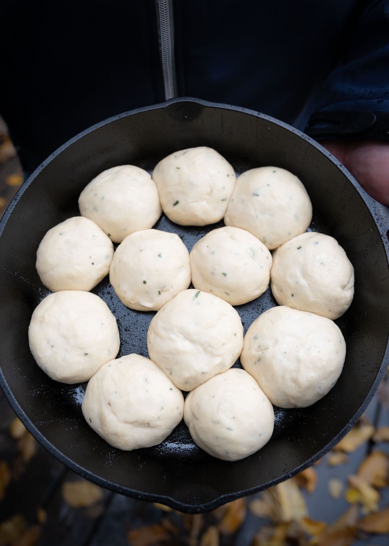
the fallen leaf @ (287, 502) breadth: 1.9 inches.
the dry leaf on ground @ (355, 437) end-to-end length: 2.9 inches.
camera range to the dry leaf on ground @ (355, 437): 33.9 inches.
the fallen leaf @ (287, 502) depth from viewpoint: 32.7 inches.
